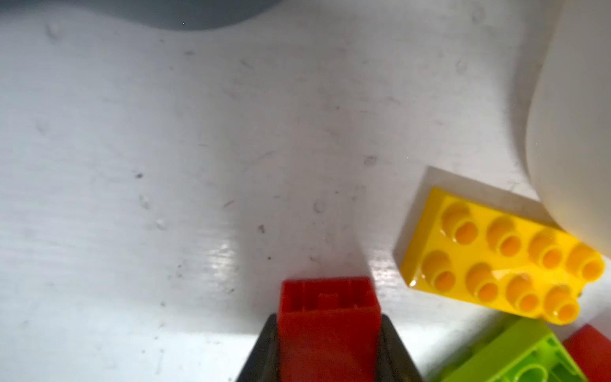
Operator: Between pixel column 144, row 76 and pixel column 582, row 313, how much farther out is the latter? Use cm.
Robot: 3 centimetres
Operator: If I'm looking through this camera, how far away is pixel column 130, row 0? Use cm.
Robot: 7 centimetres
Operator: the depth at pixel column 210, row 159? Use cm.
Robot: 8 centimetres
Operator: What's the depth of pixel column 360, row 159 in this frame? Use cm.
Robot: 8 centimetres
